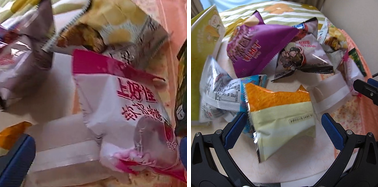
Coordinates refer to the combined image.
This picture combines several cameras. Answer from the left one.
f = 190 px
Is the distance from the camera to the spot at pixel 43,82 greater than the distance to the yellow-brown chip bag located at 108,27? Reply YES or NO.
YES
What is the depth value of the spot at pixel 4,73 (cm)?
~13.9 cm
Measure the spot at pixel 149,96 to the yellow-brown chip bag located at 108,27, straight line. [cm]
~6.0 cm
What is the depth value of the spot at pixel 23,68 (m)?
~0.141 m
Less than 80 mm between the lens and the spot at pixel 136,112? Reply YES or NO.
NO
